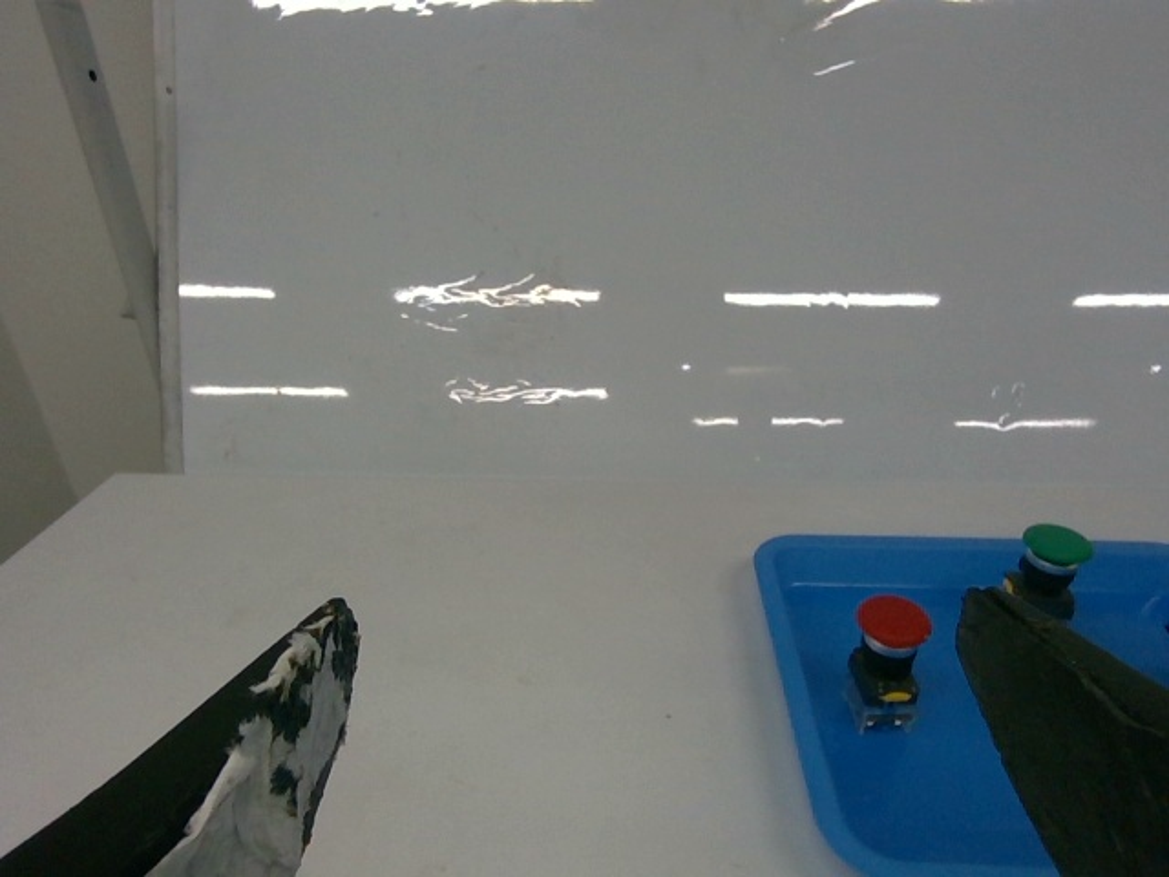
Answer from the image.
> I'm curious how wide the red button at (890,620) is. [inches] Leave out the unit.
1.5
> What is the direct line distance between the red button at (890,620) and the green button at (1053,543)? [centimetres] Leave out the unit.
14.3
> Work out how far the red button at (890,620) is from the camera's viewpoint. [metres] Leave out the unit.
0.396
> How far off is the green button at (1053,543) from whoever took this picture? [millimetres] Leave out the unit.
456
